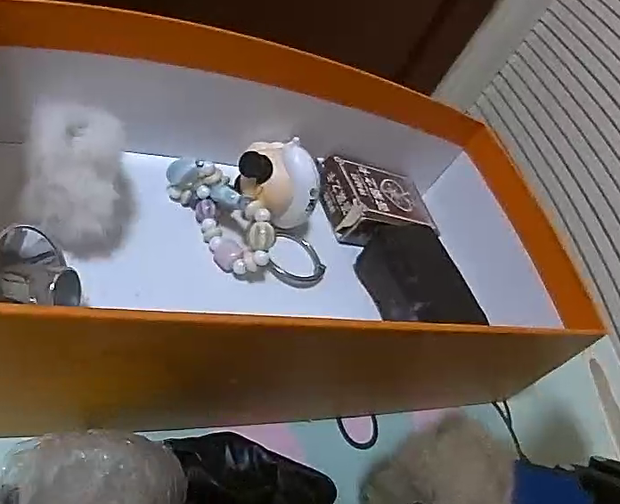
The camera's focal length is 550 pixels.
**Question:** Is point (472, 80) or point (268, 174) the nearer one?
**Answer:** point (268, 174)

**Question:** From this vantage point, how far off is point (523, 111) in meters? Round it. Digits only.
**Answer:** 0.79

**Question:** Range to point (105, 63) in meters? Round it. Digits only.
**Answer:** 0.18

